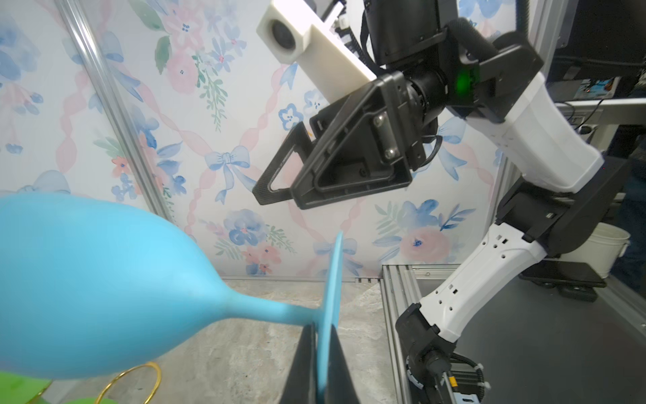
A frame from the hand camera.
From where the picture was taken, the surface at (132, 59) is about 58 centimeters away.
As the crow flies, the surface at (477, 260) to the surface at (66, 87) is 94 centimeters.
A straight line from the surface at (552, 30) to the surface at (156, 31) would be 85 centimeters long.
The distance of the surface at (214, 208) from the surface at (443, 364) is about 70 centimeters.
The surface at (156, 31) has a depth from the camera of 54 centimeters.
The depth of the surface at (443, 364) is 37 centimeters.
From where the picture was taken, the surface at (477, 260) is about 36 centimeters away.
